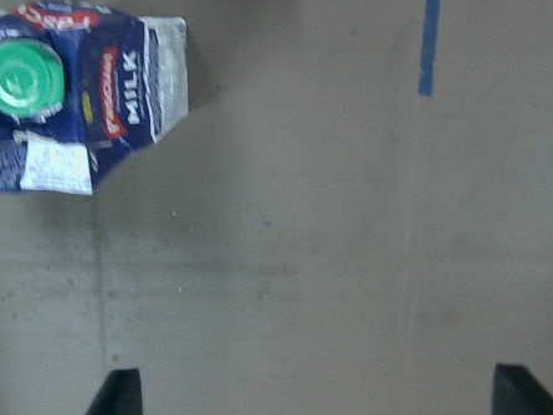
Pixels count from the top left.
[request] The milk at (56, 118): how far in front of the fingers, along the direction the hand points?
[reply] Approx. 8.8 centimeters
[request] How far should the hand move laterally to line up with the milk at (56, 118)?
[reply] Left by 10.2 centimeters
